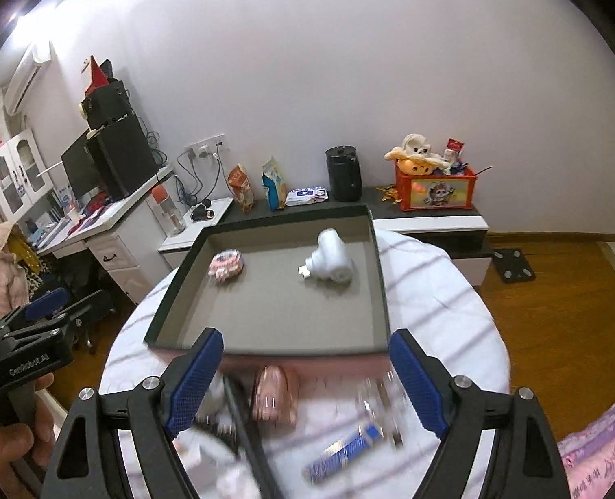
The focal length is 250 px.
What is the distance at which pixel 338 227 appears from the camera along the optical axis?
1.285 ft

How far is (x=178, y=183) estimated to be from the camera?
125.6 centimetres

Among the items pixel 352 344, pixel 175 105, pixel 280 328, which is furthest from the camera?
pixel 175 105

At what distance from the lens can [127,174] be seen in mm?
935

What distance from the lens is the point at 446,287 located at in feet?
0.947

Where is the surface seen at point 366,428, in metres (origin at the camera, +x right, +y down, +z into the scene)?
(0.054, 0.160, 0.178)

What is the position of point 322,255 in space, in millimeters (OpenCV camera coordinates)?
(20, 8, 322)

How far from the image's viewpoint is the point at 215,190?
1291 millimetres

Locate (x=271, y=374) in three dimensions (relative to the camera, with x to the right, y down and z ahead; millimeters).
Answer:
(-35, 119, 218)

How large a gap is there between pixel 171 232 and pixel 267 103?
777 mm

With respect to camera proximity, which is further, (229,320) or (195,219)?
(195,219)

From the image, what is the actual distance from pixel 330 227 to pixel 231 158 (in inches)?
38.71

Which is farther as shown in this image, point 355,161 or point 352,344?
point 355,161

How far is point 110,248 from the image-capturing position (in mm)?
891

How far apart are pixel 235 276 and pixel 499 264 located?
140.6 cm

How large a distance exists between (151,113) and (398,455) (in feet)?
5.098

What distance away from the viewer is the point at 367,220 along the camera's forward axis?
14.81 inches

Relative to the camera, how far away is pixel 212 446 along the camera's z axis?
0.624 ft

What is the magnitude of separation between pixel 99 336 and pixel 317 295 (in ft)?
6.310

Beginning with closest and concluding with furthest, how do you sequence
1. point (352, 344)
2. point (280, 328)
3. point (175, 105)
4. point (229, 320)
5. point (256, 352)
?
point (256, 352) < point (352, 344) < point (280, 328) < point (229, 320) < point (175, 105)

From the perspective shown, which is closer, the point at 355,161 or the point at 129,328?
the point at 129,328

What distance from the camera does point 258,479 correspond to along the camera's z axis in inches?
5.34

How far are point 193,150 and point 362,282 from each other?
119.5 cm
